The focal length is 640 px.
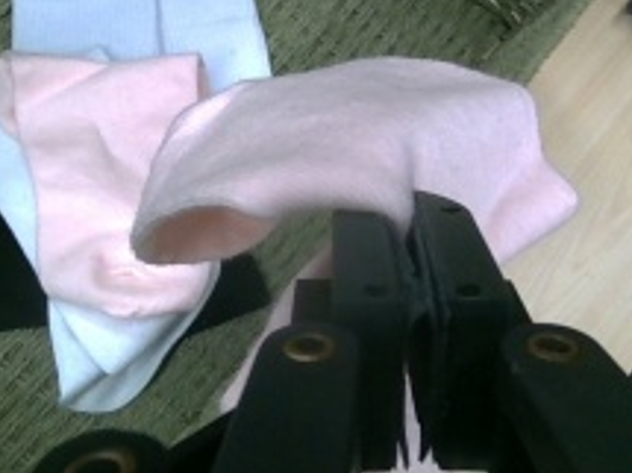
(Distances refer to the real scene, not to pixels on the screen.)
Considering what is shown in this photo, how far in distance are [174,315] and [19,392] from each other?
91 mm

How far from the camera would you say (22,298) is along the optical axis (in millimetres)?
305

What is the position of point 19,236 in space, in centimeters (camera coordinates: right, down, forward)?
(-13.4, 0.0, 29.1)

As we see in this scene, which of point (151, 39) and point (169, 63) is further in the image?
point (151, 39)

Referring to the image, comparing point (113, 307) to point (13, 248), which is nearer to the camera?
point (113, 307)

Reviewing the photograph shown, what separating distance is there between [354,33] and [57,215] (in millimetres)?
182

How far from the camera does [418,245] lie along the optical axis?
9.6 centimetres

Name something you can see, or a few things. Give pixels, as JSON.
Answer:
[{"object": "pink sock", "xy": [360, 148]}]

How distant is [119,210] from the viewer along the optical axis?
0.286 m

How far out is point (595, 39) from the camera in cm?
38.5

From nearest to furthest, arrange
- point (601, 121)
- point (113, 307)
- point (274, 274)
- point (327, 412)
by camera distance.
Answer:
point (327, 412) < point (113, 307) < point (274, 274) < point (601, 121)

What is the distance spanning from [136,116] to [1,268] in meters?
0.096

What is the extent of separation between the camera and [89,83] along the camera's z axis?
0.909ft

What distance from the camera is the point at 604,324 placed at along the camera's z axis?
38.3cm

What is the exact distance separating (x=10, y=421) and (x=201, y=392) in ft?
0.294

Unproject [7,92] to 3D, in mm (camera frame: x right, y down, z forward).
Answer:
(-134, -63, 277)

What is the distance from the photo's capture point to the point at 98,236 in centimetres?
28.4

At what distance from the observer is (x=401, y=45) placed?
353 mm
